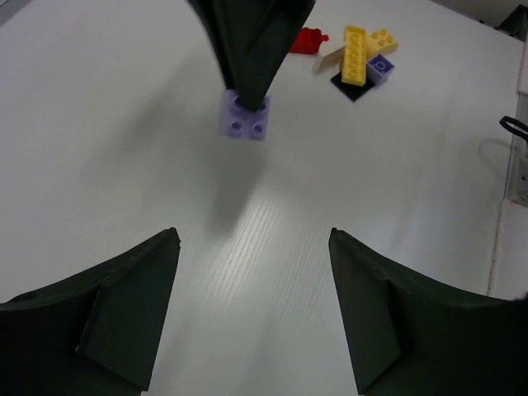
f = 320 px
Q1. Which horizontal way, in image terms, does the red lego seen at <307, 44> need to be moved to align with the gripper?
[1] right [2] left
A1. 2

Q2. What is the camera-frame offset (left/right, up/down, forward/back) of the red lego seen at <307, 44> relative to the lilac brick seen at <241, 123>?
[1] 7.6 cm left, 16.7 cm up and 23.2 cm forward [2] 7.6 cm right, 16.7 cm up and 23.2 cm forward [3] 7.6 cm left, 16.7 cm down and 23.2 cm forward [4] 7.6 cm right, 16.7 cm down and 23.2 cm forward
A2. 2

